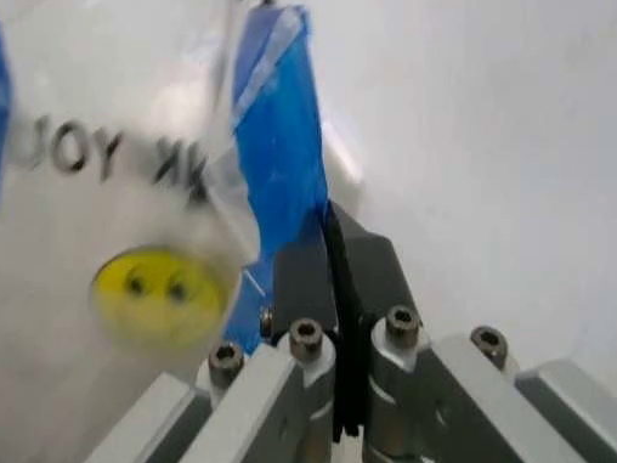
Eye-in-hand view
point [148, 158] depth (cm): 43.9
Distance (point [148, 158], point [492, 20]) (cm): 37.5
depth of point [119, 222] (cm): 45.1
